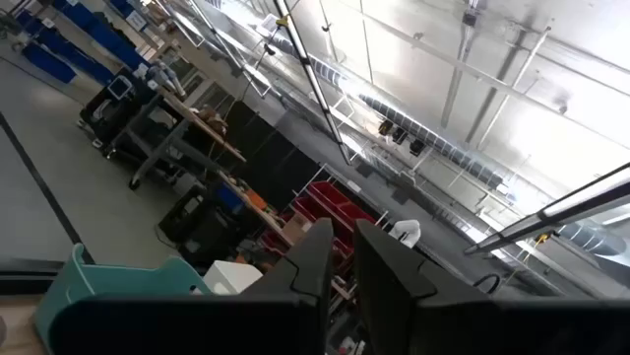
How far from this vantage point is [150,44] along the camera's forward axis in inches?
169.87

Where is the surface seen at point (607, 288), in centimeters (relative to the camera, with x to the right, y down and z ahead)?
(304.5, 112.7, 330.4)

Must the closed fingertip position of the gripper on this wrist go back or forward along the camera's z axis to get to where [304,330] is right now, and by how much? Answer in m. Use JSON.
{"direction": "back", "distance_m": 0.070}

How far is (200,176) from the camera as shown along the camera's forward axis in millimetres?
3798

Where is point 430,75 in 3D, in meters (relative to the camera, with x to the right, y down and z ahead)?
(1.144, -1.056, 3.193)

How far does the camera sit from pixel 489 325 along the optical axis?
0.124ft

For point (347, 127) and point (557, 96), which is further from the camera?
point (347, 127)

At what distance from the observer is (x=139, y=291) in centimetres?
45.7

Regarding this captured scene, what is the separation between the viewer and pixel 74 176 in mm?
2617

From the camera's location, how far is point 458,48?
2.72 metres

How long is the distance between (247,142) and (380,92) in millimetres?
2043

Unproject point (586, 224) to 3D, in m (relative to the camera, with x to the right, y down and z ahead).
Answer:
(2.475, 0.402, 2.898)

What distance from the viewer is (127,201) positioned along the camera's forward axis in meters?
2.98

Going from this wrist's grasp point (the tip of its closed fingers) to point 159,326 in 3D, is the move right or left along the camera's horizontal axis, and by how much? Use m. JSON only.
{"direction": "left", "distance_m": 0.027}

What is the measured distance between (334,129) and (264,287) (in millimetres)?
4686

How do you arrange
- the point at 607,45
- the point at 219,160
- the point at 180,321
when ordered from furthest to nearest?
1. the point at 219,160
2. the point at 607,45
3. the point at 180,321

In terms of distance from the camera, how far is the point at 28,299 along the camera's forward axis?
0.34 m

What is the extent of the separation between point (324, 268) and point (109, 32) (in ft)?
17.19

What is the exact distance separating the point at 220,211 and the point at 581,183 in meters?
3.36

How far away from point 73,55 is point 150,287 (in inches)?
199.19

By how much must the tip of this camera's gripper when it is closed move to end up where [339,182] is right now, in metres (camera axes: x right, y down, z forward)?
(0.326, 0.017, 4.743)

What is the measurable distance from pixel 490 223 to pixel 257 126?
3475 millimetres

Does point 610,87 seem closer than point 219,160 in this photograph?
Yes

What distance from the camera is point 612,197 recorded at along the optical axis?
2.22m

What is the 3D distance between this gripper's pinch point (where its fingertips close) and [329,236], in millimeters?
22

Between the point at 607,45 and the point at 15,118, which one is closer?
the point at 607,45

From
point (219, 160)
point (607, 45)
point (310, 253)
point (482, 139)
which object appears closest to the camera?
point (310, 253)
